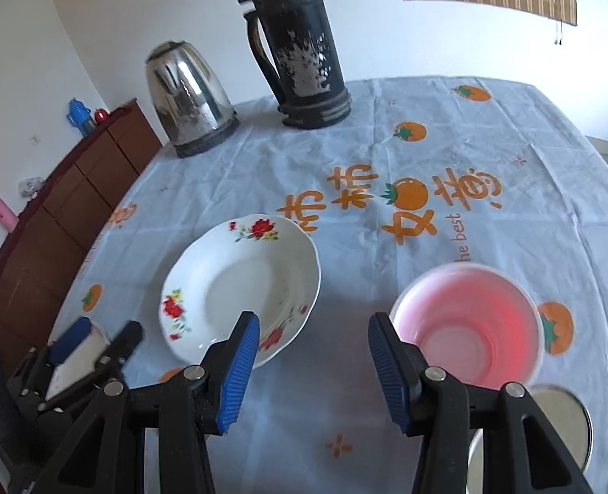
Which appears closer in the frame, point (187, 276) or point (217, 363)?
point (217, 363)

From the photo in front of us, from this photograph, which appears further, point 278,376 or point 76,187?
point 76,187

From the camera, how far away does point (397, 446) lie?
165 mm

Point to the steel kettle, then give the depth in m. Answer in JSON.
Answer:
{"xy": [187, 113], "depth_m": 0.489}

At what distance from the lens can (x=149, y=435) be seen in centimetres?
20.9

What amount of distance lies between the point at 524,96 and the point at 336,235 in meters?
0.548

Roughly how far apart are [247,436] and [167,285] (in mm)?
183

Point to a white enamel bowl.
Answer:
(557,416)

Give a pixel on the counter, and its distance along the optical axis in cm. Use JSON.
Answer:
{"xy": [516, 214], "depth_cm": 25.4}

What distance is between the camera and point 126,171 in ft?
6.271

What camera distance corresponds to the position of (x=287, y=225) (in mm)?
294

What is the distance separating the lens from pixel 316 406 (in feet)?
0.665

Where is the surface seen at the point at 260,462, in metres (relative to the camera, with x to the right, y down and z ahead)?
(-0.037, 0.177, 0.181)

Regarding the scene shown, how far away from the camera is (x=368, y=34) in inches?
49.08

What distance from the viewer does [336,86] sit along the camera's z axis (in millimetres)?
417

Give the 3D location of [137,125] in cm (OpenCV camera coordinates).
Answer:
(-143.5, -103.4, 194.4)

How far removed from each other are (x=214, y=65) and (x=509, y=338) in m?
2.091

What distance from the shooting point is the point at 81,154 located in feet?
4.843

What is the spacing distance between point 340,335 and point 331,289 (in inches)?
1.90

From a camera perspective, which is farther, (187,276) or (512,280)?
(187,276)

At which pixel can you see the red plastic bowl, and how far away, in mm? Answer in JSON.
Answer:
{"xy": [465, 329], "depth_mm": 204}
